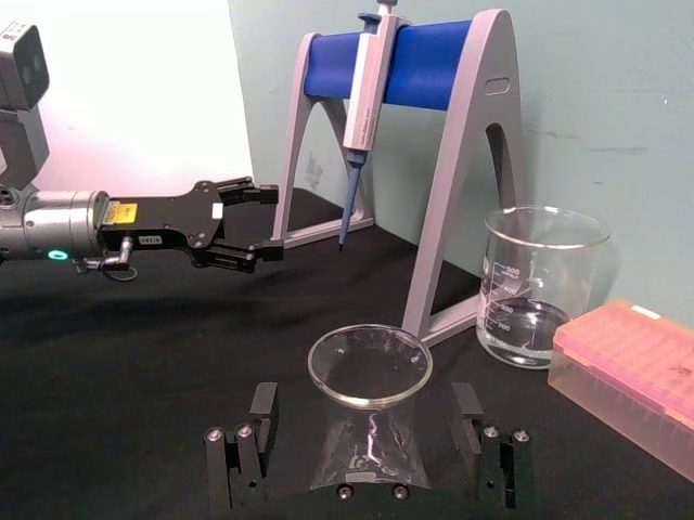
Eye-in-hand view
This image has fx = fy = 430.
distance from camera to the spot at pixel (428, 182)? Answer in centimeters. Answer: About 55.1 cm.
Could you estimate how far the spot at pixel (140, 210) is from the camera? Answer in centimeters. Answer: About 36.1 cm.
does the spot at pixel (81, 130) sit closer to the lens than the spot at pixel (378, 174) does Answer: No.
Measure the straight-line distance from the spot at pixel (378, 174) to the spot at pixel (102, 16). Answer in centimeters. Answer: About 67.5 cm.
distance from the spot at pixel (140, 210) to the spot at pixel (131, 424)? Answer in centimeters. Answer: About 17.2 cm.
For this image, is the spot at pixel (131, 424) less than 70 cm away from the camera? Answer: Yes.
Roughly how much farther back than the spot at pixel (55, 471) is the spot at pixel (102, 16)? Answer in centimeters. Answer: About 55.4 cm.
